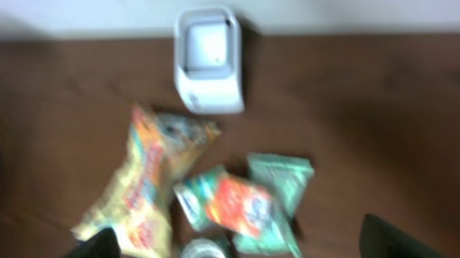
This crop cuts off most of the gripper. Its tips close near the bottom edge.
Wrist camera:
Would the hand remain short of the yellow snack bag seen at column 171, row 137 following a 0.11 m forward move along its axis? Answer yes or no. Yes.
how far forward along the tool axis is the green packet seen at column 283, row 173 relative to the finger tips
Use m. Digits only. 0.248
sideways offset the yellow snack bag vs gripper
Use m. Digits only. Positive means right. -0.079
